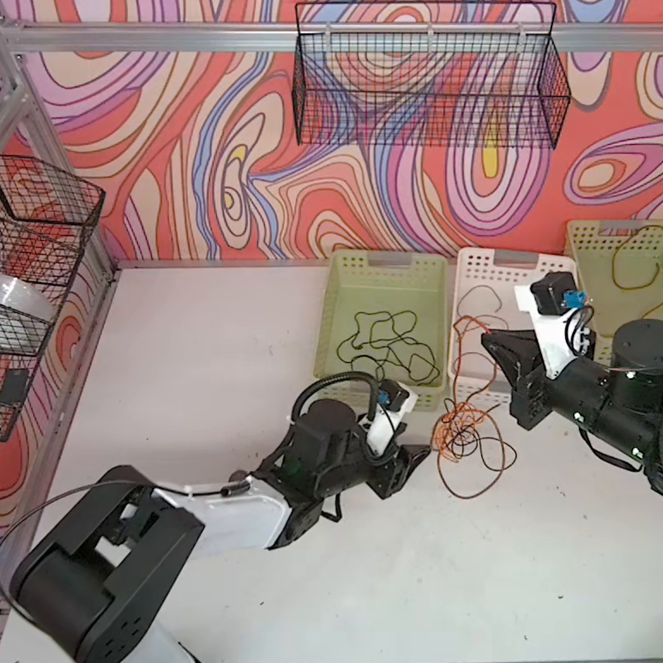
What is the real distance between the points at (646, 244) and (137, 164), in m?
0.971
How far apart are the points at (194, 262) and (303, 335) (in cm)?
32.4
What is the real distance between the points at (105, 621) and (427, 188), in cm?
90.5
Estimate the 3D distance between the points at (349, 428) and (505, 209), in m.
0.656
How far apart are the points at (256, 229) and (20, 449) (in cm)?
55.2
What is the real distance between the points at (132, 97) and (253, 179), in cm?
23.5
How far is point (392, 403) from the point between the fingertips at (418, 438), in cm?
13.8
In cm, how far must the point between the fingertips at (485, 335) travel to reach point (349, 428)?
18.7
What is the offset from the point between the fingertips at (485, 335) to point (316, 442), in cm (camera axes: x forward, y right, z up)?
2.5, -18.2, -11.7
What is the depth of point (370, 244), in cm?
125.9
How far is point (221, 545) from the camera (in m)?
0.576
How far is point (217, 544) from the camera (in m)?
0.565
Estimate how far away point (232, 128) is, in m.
1.060
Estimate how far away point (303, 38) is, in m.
0.899
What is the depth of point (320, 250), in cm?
126.1
